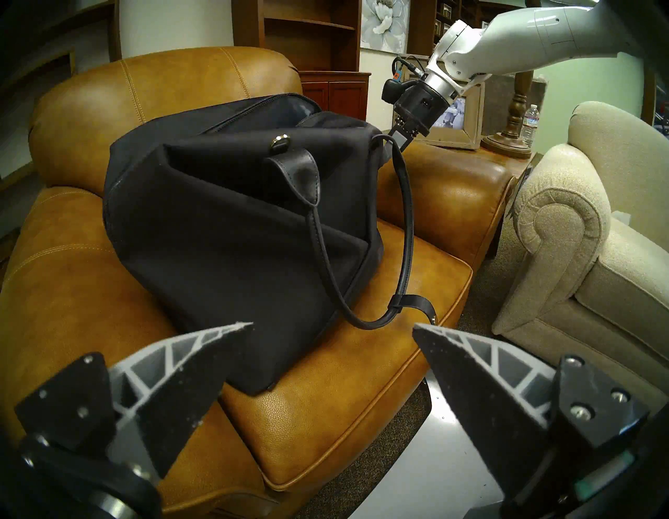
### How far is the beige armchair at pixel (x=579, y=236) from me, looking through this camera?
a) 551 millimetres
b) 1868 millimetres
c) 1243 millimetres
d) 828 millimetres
a

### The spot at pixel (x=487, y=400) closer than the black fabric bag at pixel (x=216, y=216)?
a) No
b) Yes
b

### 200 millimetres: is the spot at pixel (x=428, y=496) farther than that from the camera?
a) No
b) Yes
b

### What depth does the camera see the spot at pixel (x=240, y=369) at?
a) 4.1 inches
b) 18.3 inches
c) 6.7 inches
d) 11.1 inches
d

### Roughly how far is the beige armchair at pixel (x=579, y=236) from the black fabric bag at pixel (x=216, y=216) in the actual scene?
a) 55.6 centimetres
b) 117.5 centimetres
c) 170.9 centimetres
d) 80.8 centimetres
d

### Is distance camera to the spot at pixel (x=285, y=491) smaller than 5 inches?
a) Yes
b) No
b

